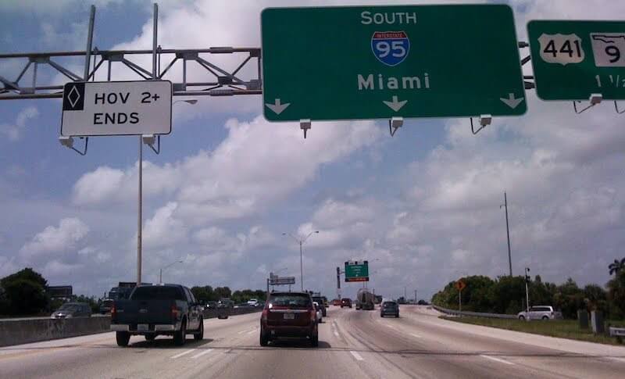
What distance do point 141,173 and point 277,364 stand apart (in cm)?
2560

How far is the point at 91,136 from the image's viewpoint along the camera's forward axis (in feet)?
59.6

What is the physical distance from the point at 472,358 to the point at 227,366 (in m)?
6.98

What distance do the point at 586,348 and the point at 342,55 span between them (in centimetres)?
1314

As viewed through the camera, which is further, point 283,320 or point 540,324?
point 540,324

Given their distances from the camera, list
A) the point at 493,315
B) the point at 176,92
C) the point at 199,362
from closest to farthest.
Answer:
the point at 199,362 → the point at 176,92 → the point at 493,315

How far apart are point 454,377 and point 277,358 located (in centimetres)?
536

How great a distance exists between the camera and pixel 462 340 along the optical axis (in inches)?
1027

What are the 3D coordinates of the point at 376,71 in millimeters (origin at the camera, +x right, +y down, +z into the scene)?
(1627, -3015, 16547)

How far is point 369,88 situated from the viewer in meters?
16.5

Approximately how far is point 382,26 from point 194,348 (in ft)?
35.7

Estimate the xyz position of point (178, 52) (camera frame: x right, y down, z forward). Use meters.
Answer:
(-3.81, -3.89, 18.41)

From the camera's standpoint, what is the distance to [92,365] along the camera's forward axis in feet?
49.2

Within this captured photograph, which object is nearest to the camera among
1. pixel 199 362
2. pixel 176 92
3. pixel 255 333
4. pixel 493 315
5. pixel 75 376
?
pixel 75 376

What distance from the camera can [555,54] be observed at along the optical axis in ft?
55.1

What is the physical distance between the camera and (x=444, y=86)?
1658 centimetres

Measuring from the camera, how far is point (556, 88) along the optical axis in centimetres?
1656

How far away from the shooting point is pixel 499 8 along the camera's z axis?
16906 mm

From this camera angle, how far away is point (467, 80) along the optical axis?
1669cm

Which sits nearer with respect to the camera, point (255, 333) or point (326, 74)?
point (326, 74)

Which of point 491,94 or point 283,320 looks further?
point 283,320

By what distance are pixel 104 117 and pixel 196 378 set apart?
8761 millimetres

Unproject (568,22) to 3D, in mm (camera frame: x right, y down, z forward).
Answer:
(6645, -4342, 16812)
